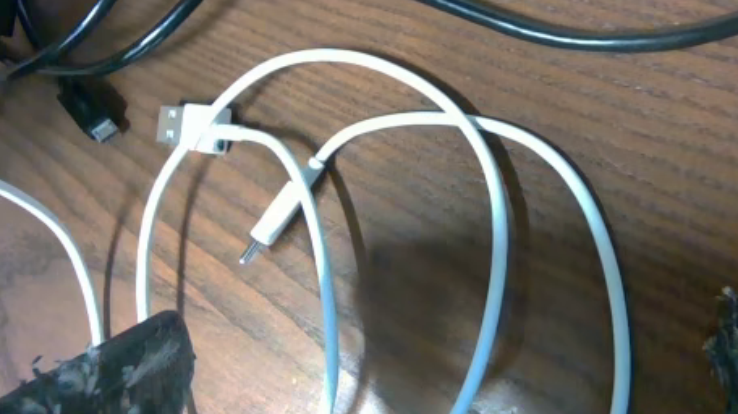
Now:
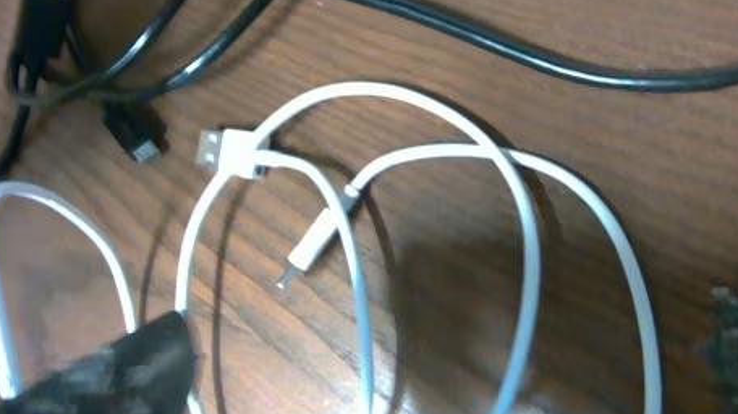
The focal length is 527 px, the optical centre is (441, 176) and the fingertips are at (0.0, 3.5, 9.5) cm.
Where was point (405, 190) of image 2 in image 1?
[370, 159]
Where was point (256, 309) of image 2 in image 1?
[221, 288]
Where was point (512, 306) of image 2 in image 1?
[480, 280]
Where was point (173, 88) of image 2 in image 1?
[131, 62]
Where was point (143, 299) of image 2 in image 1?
[106, 283]
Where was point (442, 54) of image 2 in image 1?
[406, 19]
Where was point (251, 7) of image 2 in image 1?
out of view
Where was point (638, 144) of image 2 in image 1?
[607, 107]
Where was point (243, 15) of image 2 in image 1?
out of view
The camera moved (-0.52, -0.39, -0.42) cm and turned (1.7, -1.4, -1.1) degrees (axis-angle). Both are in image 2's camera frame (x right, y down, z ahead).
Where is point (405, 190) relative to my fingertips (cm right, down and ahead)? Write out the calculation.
Same point in image 1: (370, 159)
Lens distortion: small
Without the rotation = (370, 159) rotated by (-1.7, 1.4, 1.1) degrees = (383, 173)
Disparity in x = 383 - 405 = -22 px
Pixels from centre = 383 - 441 = -58 px
Depth = (focal length * move right - pixels from centre * move ahead) / disparity = (527 * (-0.52) - (-58) * (-0.42)) / (-22) = (-274.04 - 24.36) / (-22) = -298.4 / (-22) = 13.6 cm
Right of the camera = (x - centre x) * depth / focal length = (405 - 441) * 13.6 / 527 = -0.9 cm
Down from the camera = (y - centre y) * depth / focal length = (190 - 176) * 13.6 / 527 = 0.4 cm
From the fingertips = (right, down, depth) - fingertips = (-0.9, 0.4, 13.6) - (0.0, 3.5, 9.5) = (-0.9, -3.1, 4.1) cm
Would the fingertips close on that exact spot? no
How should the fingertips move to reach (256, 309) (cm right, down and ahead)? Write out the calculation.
Same point in image 1: (221, 288)
Lens distortion: small
Without the rotation = (221, 288) rotated by (-1.7, 1.4, 1.1) degrees = (232, 299)
Disparity in x = 232 - 256 = -24 px
Pixels from centre = 232 - 441 = -209 px
Depth = (focal length * move right - pixels from centre * move ahead) / disparity = (527 * (-0.52) - (-209) * (-0.42)) / (-24) = (-274.04 - 87.78) / (-24) = -361.82 / (-24) = 15.1 cm
Right of the camera = (x - centre x) * depth / focal length = (256 - 441) * 15.1 / 527 = -5.3 cm
Down from the camera = (y - centre y) * depth / focal length = (309 - 176) * 15.1 / 527 = 3.8 cm
From the fingertips = (right, down, depth) - fingertips = (-5.3, 3.8, 15.1) - (0.0, 3.5, 9.5) = (-5.3, 0.3, 5.6) cm
Would the fingertips close on that exact spot? no
